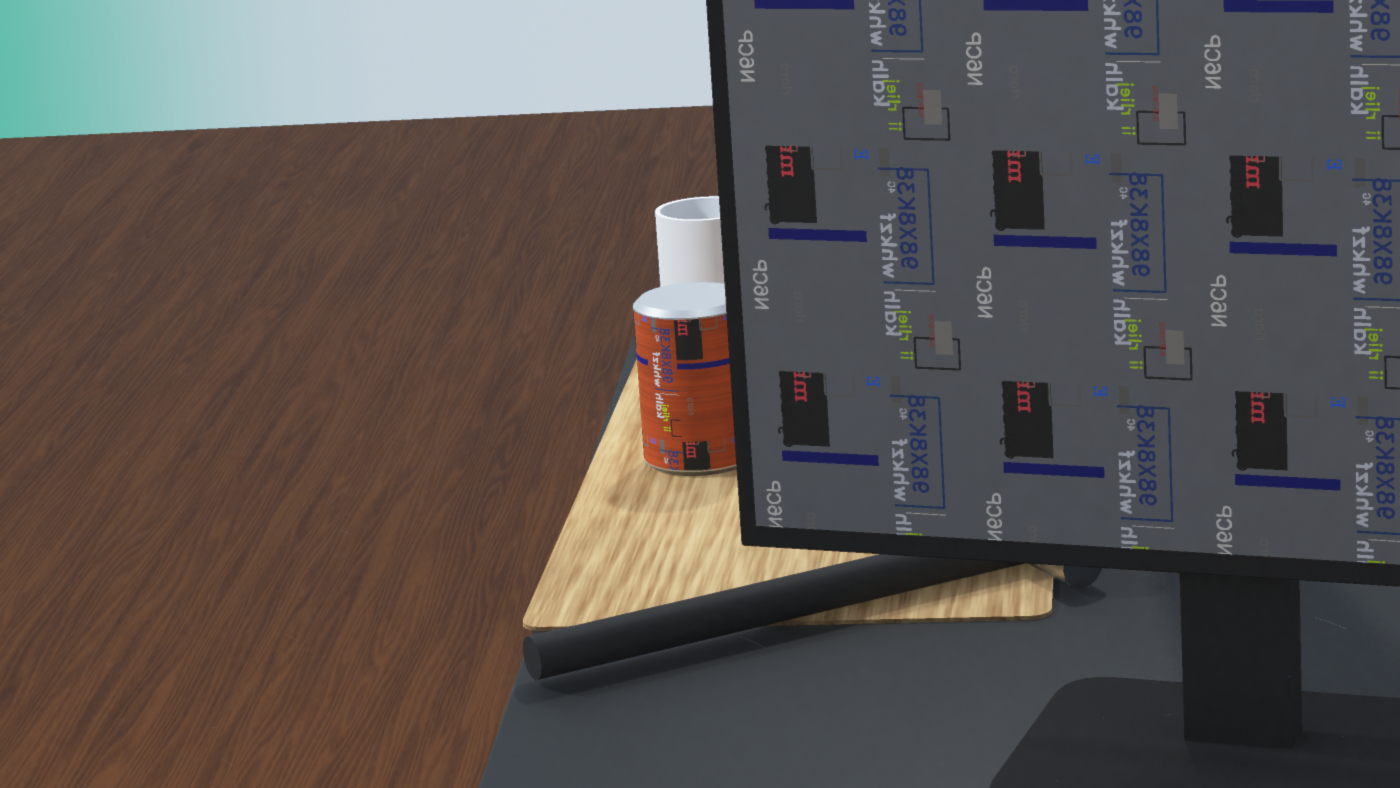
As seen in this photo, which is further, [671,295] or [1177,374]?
[671,295]

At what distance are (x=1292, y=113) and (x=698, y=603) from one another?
0.49 m

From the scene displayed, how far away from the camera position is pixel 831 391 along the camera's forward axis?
185.6cm

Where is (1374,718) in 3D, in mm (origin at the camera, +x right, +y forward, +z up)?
(343, 1867, -165)

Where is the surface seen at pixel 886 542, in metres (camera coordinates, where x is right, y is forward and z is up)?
(0.095, 1.871, -0.076)

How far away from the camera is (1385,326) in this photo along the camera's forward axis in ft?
5.72

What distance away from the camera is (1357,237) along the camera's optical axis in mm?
1736

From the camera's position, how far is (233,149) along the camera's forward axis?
6.87m

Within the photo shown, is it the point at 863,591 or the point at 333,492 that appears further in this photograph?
the point at 333,492

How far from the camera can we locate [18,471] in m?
5.03

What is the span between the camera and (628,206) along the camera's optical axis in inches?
245.88

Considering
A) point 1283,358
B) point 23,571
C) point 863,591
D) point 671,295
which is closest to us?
point 1283,358

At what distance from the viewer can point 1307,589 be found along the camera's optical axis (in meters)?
2.08

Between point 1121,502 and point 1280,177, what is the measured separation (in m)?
0.19

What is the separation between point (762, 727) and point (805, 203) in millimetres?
291

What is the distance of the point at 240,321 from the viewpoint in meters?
5.70

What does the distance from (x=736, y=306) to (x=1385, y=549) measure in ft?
1.14
